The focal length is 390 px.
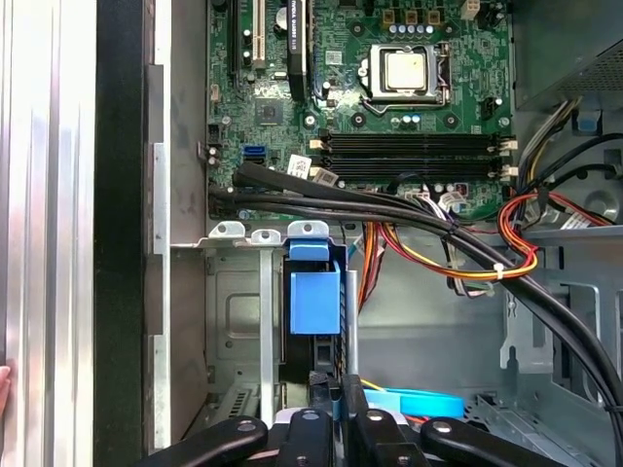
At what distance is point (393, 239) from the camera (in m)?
0.247

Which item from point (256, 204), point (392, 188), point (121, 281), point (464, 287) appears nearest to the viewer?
point (121, 281)

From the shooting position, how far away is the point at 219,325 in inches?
12.25

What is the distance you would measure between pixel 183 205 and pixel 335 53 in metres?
0.176

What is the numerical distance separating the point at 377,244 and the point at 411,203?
35 millimetres

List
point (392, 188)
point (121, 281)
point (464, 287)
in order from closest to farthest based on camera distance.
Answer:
point (121, 281), point (464, 287), point (392, 188)

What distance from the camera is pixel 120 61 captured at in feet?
0.482

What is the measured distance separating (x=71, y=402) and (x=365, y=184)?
0.299 m

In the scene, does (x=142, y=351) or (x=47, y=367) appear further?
(x=47, y=367)

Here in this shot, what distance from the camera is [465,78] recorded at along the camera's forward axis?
1.019ft

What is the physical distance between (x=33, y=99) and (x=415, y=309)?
36.4cm

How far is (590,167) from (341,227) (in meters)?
0.220

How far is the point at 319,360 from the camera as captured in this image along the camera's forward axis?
0.545 ft

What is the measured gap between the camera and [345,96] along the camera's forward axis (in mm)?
307

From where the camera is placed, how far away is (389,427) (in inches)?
3.96

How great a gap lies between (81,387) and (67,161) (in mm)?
188

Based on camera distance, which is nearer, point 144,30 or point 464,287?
point 144,30

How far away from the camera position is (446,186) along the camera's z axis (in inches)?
11.74

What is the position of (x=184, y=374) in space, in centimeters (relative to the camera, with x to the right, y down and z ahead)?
(-8.0, 8.6, 24.1)

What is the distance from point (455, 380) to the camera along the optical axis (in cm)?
31.8

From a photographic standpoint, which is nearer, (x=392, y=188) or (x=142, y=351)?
(x=142, y=351)

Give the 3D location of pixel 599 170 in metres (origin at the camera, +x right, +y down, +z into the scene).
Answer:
(0.242, -0.057, 0.320)

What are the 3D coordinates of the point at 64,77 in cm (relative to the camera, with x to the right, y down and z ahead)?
(-20.8, -13.5, 32.0)
